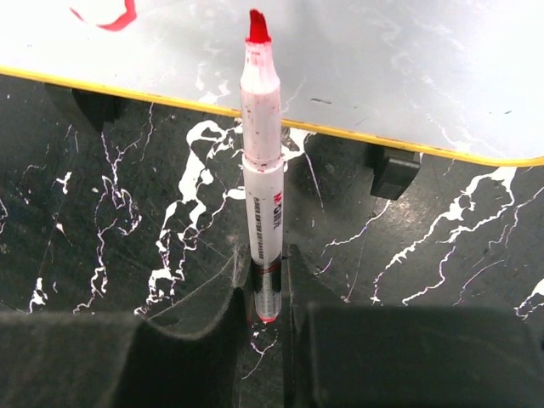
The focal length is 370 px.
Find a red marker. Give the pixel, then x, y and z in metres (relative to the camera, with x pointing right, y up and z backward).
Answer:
[262, 161], at (-0.002, 0.010, -0.087)

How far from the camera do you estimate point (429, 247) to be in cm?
19.4

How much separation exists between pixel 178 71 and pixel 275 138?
0.066 meters

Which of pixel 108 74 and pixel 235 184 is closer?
pixel 108 74

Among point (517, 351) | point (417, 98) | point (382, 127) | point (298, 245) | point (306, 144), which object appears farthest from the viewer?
point (298, 245)

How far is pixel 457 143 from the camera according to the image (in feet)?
0.457

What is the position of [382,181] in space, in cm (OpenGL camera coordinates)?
(4.7, 1.0, -15.4)

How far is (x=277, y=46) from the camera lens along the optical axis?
0.337 feet

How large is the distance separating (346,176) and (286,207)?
3.7 cm

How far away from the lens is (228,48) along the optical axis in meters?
0.112

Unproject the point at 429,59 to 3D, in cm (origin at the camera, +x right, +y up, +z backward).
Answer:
(4.1, 3.8, -9.3)

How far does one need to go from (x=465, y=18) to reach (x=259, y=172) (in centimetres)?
5.6

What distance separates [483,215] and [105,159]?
0.207 m

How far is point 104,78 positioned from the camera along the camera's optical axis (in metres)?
0.147

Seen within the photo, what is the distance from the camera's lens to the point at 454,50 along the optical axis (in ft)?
0.288

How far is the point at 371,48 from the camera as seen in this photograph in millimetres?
95

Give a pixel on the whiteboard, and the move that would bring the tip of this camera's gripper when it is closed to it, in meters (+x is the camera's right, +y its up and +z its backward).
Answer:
(437,68), offset (0.046, 0.055, 0.053)

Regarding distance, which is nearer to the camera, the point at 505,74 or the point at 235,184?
the point at 505,74

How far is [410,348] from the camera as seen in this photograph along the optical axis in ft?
0.103
